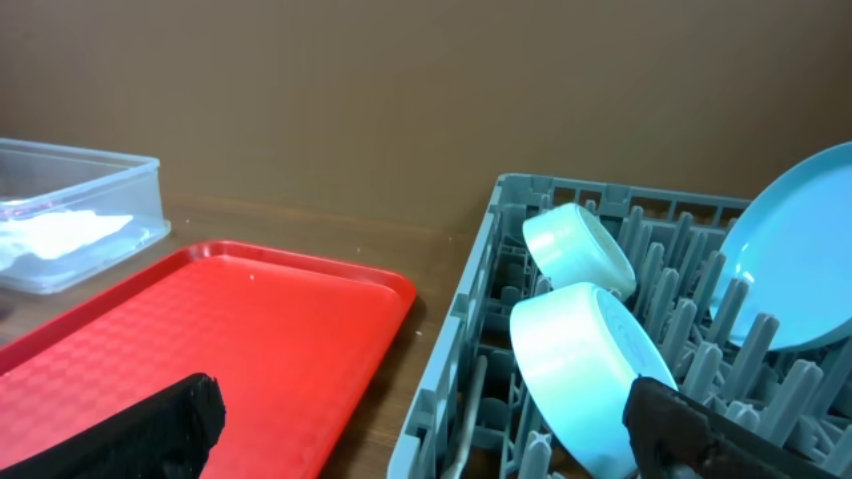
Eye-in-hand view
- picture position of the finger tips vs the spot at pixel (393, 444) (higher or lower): Higher.
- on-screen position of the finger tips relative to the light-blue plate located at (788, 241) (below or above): Below.
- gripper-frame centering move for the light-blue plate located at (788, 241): 33.1 centimeters right, 9.3 centimeters down.
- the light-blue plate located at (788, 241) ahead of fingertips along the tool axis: 28.3 centimeters.
